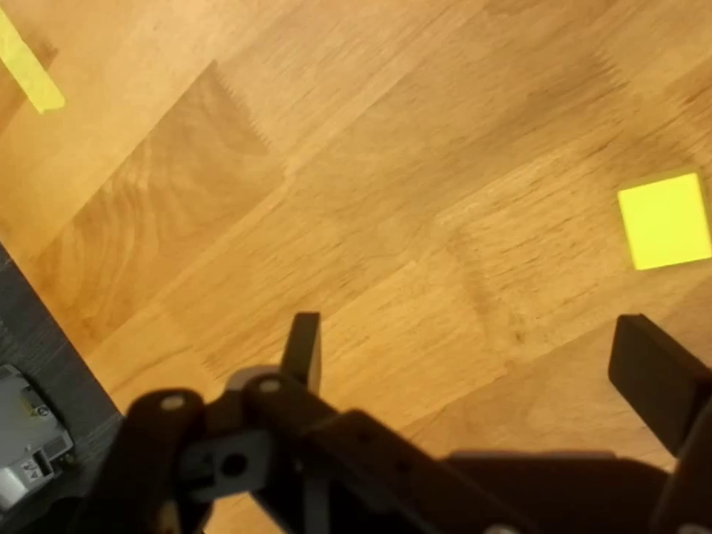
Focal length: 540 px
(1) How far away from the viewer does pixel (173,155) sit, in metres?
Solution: 0.328
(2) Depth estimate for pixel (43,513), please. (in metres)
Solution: 1.686
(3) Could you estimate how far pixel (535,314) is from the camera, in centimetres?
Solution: 26.9
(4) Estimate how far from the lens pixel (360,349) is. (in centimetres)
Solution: 31.2
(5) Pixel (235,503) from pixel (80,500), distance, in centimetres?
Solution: 157.4
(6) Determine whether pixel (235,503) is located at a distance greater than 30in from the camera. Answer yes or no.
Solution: no
